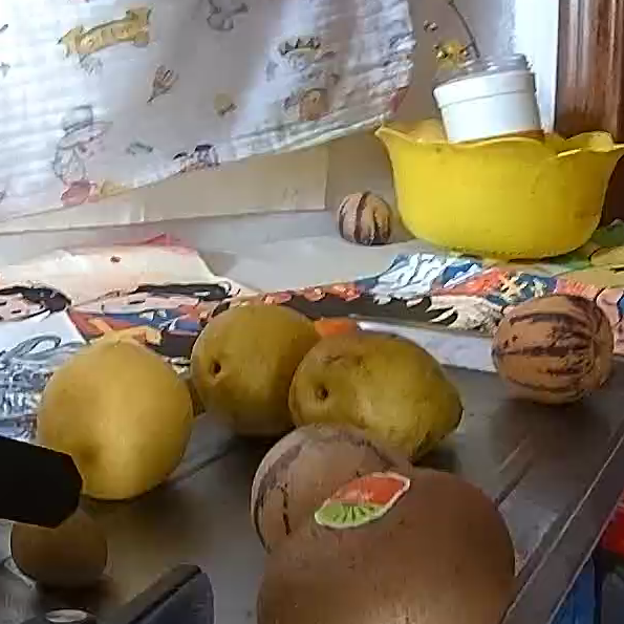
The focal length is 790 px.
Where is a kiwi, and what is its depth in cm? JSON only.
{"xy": [384, 597], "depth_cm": 15.3}
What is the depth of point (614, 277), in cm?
60.4
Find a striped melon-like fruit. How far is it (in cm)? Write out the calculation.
Pixel: (553, 351)
Opposite edges: (493, 349), (612, 349)
Apparent size = 612 - 493 = 119 px
Real size ≈ 5.2 cm
Distance from the camera = focal length · real size / apparent size = 790 · 5.2 / 119 = 34.5 cm
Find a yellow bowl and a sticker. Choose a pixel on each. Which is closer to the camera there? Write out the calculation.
Yellow bowl: pixel (506, 195), depth ≈ 57.4 cm
Sticker: pixel (360, 502), depth ≈ 16.5 cm
Depths: 16.5 < 57.4
Closer to the camera: sticker
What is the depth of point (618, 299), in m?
0.431
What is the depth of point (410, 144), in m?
0.584
